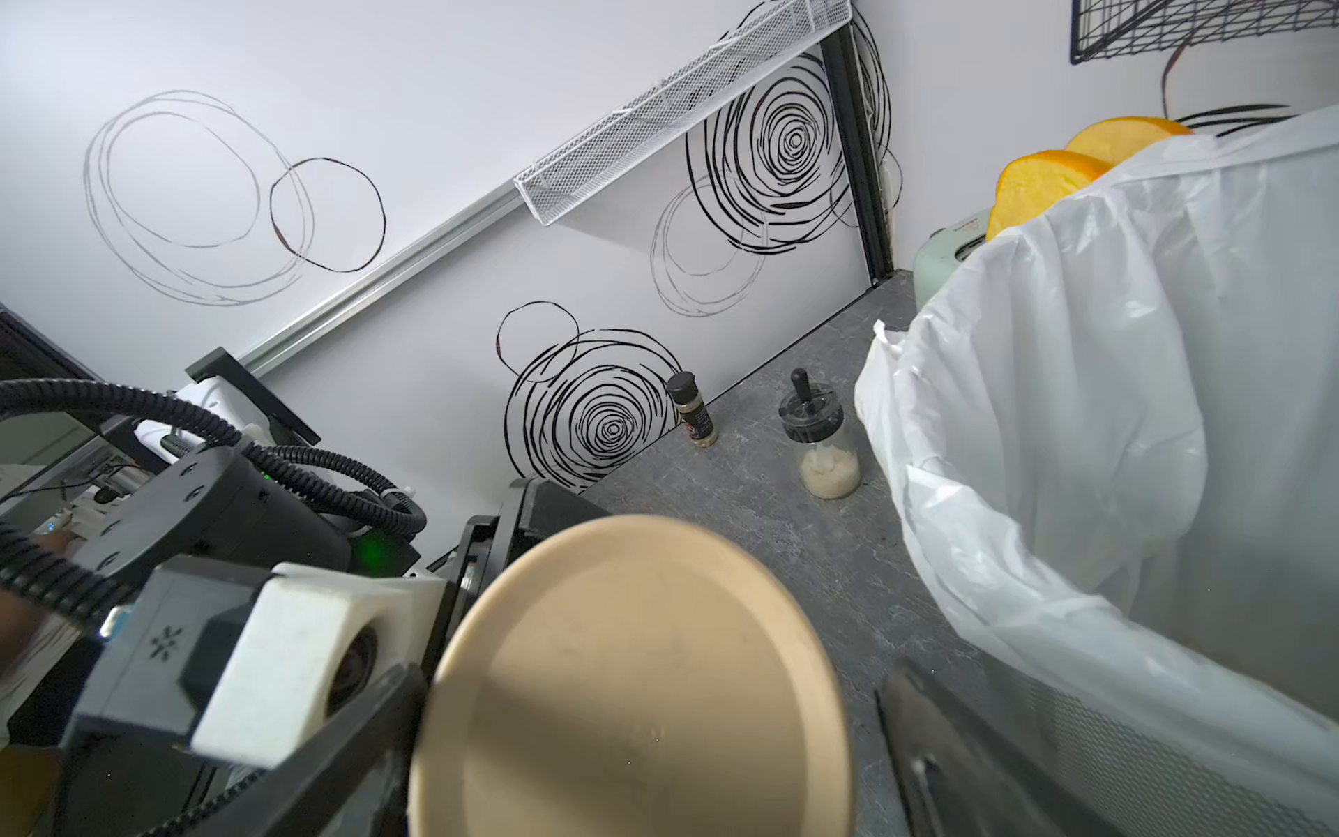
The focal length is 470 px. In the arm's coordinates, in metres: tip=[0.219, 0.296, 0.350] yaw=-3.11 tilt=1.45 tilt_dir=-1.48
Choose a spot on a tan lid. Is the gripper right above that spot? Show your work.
Tan lid: at (634, 702)
Spot straight below the gripper: (659, 683)
Offset right in the image ~ -0.002 m
Offset up in the image ~ -0.006 m
Image right, in the arm's axes = (cos(yaw), sin(yaw)) = (cos(-3.11), sin(-3.11)) = (-1.000, -0.032)
Image up, in the arm's axes = (-sin(yaw), cos(yaw)) = (0.032, -1.000)
Move = offset right * image right + offset up * image up = -0.002 * (-1.000, -0.032) + (-0.006) * (0.032, -1.000) = (0.002, 0.006) m
New position = tip + move = (0.219, 0.296) + (0.002, 0.006) = (0.221, 0.302) m
Distance to move = sqrt(0.002**2 + 0.006**2) = 0.006 m
Lined up (within 0.02 m)? 0.006 < 0.02, so yes
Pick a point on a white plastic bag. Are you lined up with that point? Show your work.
White plastic bag: at (1099, 405)
Spot straight below the gripper: (659, 683)
Offset right in the image ~ 0.194 m
Offset up in the image ~ 0.161 m
Image right, in the arm's axes = (cos(yaw), sin(yaw)) = (cos(-3.11), sin(-3.11)) = (-1.000, -0.032)
Image up, in the arm's axes = (-sin(yaw), cos(yaw)) = (0.032, -1.000)
Move = offset right * image right + offset up * image up = 0.194 * (-1.000, -0.032) + 0.161 * (0.032, -1.000) = (-0.189, -0.167) m
New position = tip + move = (0.219, 0.296) + (-0.189, -0.167) = (0.030, 0.129) m
Distance to move = sqrt((-0.189)**2 + (-0.167)**2) = 0.252 m
Lined up (within 0.02 m)? 0.252 >= 0.02, so no
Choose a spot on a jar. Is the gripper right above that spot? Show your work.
Jar: at (811, 413)
Spot straight below the gripper: (659, 683)
Offset right in the image ~ 0.066 m
Offset up in the image ~ 0.342 m
Image right, in the arm's axes = (cos(yaw), sin(yaw)) = (cos(-3.11), sin(-3.11)) = (-1.000, -0.032)
Image up, in the arm's axes = (-sin(yaw), cos(yaw)) = (0.032, -1.000)
Move = offset right * image right + offset up * image up = 0.066 * (-1.000, -0.032) + 0.342 * (0.032, -1.000) = (-0.055, -0.344) m
New position = tip + move = (0.219, 0.296) + (-0.055, -0.344) = (0.164, -0.048) m
Distance to move = sqrt((-0.055)**2 + (-0.344)**2) = 0.348 m
Lined up (within 0.02 m)? 0.348 >= 0.02, so no
